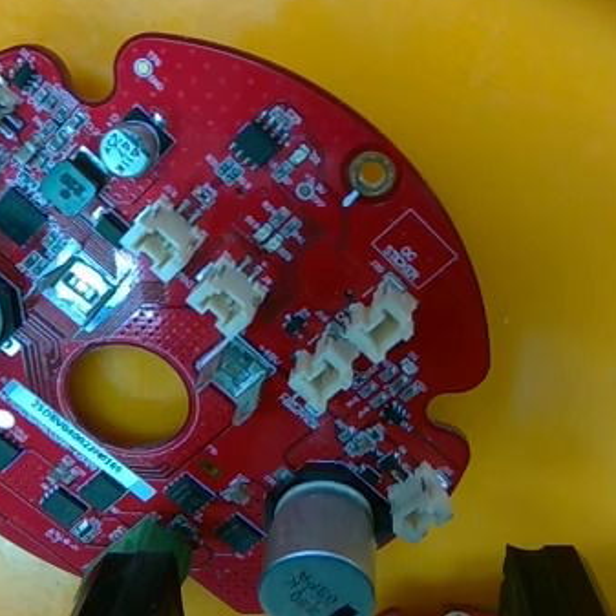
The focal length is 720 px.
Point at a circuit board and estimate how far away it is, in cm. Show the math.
Position in the image: (298, 284)
Edges: (15, 323), (485, 323)
Size in the image = 485 - 15 = 470 px
Real size ≈ 7.1 cm
Distance from the camera = focal length × real size / size in the image = 720 × 7.1 / 470 = 10.9 cm
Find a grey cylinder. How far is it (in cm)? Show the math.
Position in the image: (318, 562)
Edges: (265, 559), (373, 559)
Size in the image = 373 - 265 = 108 px
Real size ≈ 1.6 cm
Distance from the camera = focal length × real size / size in the image = 720 × 1.6 / 108 = 10.7 cm
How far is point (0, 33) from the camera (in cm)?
9.9
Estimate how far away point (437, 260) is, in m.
0.109
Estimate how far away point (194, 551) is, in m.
0.118
